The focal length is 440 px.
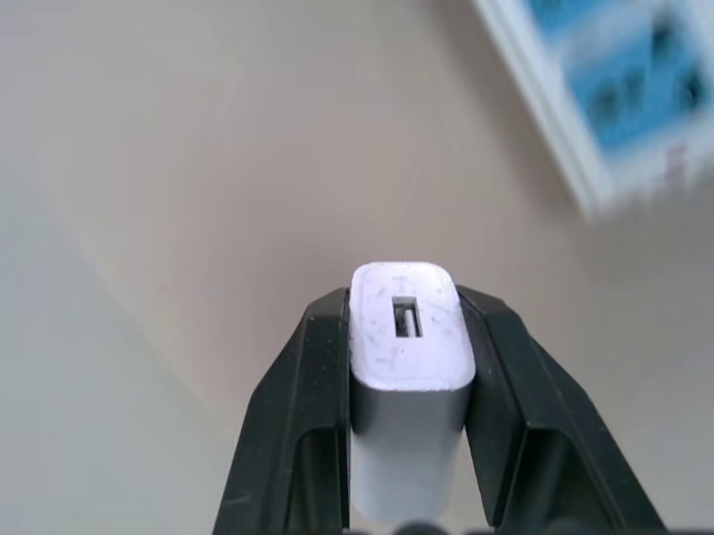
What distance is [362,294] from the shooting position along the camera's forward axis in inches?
3.52

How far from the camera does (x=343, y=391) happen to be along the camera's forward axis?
65mm

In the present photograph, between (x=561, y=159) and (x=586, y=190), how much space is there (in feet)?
0.051

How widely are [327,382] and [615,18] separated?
149 mm

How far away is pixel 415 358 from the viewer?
78 millimetres

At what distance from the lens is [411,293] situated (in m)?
0.090

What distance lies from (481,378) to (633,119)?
0.392 feet

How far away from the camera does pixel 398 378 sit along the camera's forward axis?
7.5 cm

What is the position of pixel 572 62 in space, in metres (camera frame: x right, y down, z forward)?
(0.073, -0.070, 0.147)

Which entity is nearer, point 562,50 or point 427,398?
point 427,398

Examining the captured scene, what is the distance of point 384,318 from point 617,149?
0.383 feet

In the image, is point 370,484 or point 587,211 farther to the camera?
point 587,211

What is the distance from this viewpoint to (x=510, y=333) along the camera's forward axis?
0.074 metres

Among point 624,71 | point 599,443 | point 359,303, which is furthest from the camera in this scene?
point 624,71

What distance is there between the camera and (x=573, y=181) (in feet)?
0.575

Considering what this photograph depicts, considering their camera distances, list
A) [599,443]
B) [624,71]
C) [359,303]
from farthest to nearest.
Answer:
[624,71]
[359,303]
[599,443]

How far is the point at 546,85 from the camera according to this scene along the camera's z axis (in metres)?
0.153

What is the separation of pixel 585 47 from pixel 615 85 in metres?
0.016

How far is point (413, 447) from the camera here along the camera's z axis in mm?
83

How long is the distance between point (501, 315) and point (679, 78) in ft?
0.380

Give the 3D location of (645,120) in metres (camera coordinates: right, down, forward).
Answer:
(0.094, -0.049, 0.142)

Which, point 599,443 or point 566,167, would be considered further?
point 566,167

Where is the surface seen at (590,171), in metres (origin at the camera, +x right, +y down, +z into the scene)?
(0.082, -0.035, 0.154)
